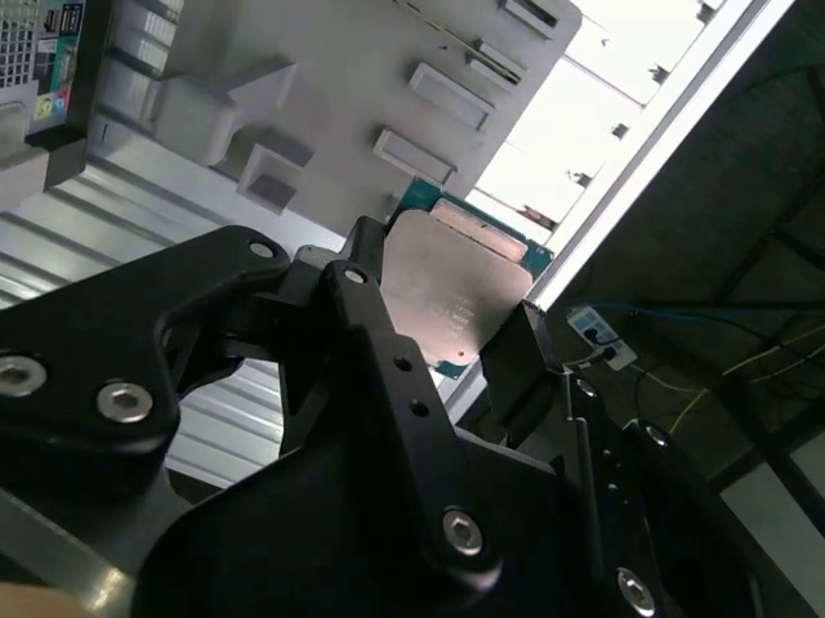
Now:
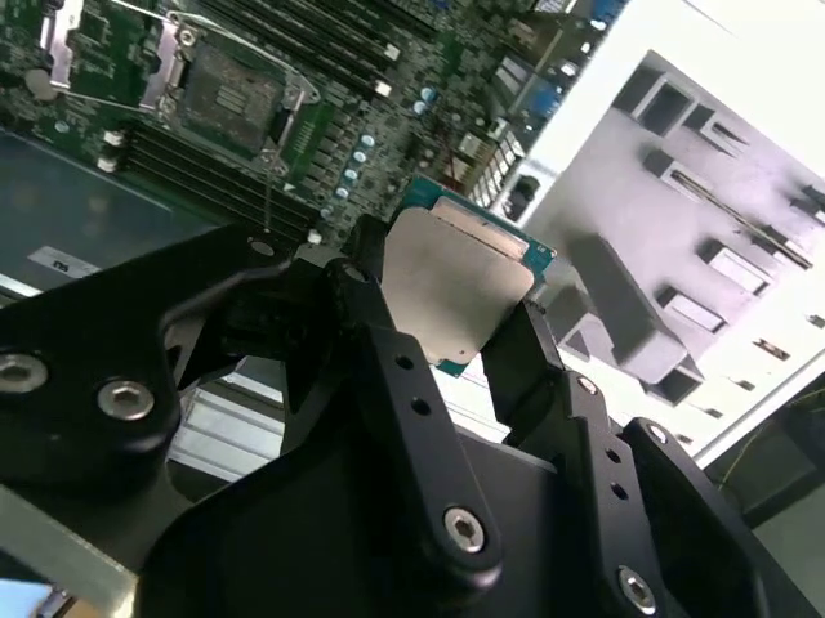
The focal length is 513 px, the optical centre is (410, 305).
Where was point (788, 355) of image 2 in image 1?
[556, 224]
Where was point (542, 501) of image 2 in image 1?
on the gripper
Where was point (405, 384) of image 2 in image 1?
on the gripper
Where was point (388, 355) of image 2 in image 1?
on the gripper
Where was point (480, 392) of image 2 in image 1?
hidden
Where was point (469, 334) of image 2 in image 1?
moved
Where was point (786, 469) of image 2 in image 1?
[729, 444]
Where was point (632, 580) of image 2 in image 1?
on the gripper
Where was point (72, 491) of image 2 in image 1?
on the gripper
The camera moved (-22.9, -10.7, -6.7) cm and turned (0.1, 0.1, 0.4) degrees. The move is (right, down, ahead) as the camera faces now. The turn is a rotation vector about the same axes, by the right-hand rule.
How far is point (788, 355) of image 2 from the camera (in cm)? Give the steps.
Match in image 1: (556, 224)
Lens distortion: small
Corrected for the turn = (556, 224) rotated by (-0.1, -0.1, -0.4) degrees = (554, 224)
Disparity in x = 554 - 788 = -234 px
Pixels from centre = 554 - 410 = 144 px
Depth = (focal length * move right - pixels from centre * move ahead) / disparity = (513 * (-22.9) - 144 * (-6.7)) / (-234) = (-11747.7 - (-964.8)) / (-234) = -10782.9 / (-234) = 46.1 cm
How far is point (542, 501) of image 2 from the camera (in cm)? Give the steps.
Match in image 1: it moves with the camera, so can't triangulate
Estimated depth ≈ 8.4 cm
